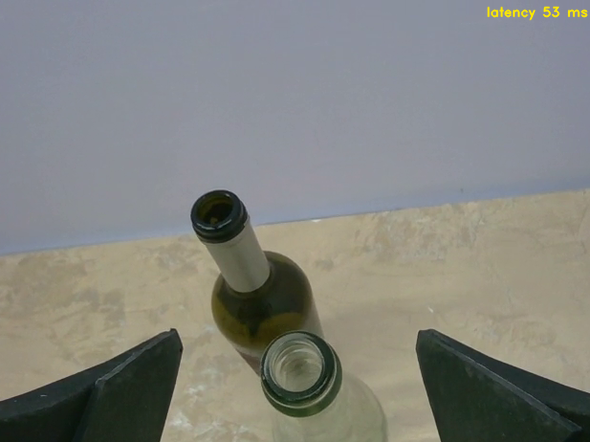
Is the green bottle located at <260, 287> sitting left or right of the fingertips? Left.
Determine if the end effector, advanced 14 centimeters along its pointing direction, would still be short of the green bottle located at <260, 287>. No.
